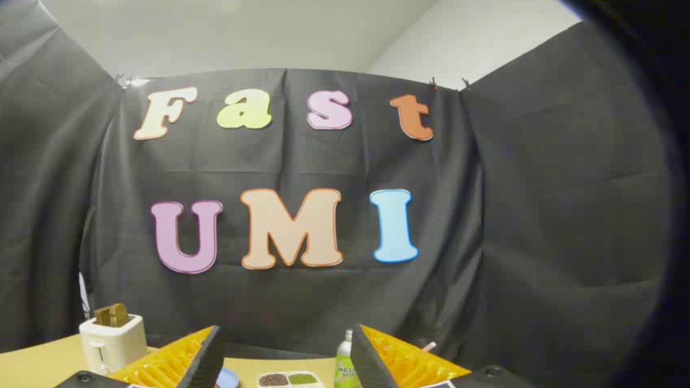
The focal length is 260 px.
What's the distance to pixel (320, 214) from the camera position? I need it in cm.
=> 95.6
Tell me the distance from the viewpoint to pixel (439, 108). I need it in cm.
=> 120.2
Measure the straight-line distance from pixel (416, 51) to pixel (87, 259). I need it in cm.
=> 253.7
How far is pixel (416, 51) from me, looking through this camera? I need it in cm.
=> 171.3
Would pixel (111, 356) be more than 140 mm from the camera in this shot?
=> yep
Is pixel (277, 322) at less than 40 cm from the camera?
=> nope
